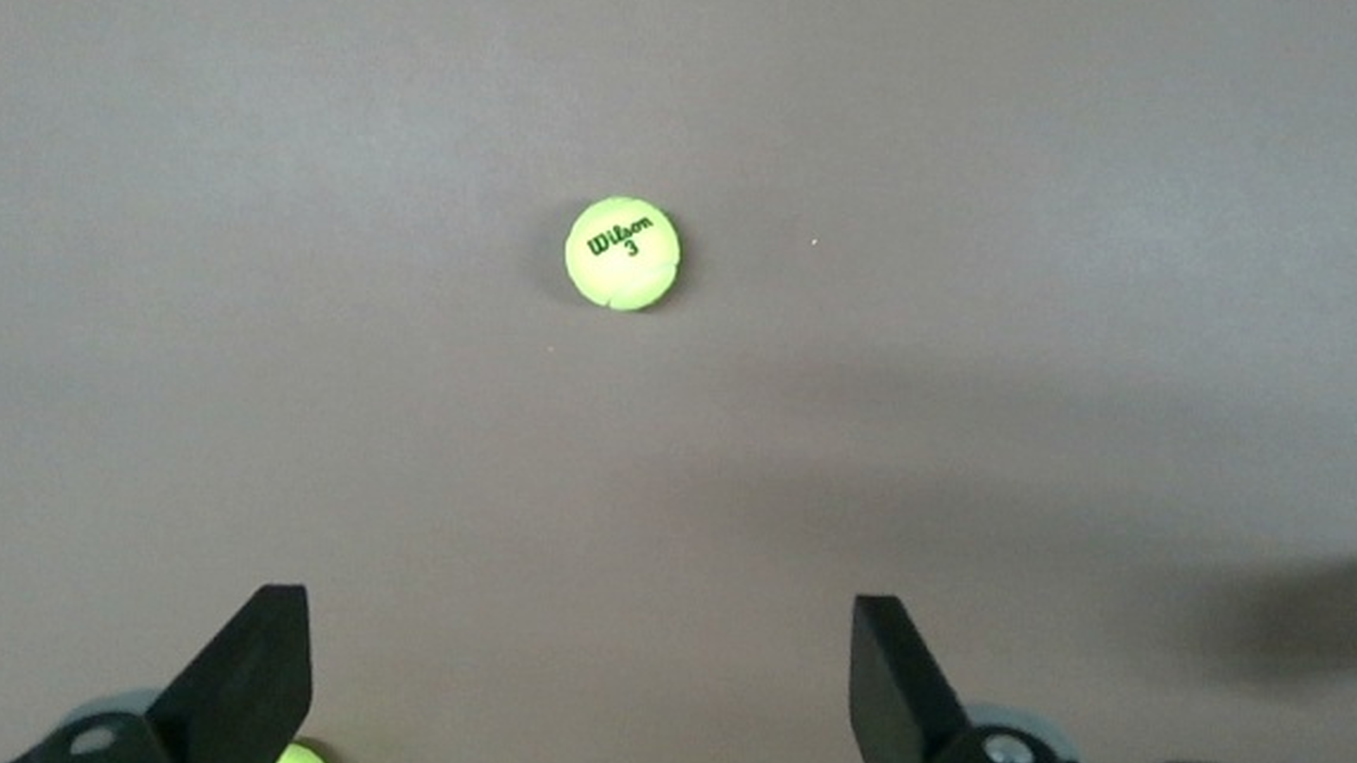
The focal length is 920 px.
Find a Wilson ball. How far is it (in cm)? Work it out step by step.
Position in the image: (621, 250)
Edges: (564, 255), (680, 255)
Size in pixels = 680 - 564 = 116 px
Physical size ≈ 6.9 cm
Depth = focal length × physical size / size in pixels = 920 × 6.9 / 116 = 54.7 cm
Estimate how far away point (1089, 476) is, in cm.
59.9
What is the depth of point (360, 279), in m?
0.605
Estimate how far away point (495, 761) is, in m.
0.617
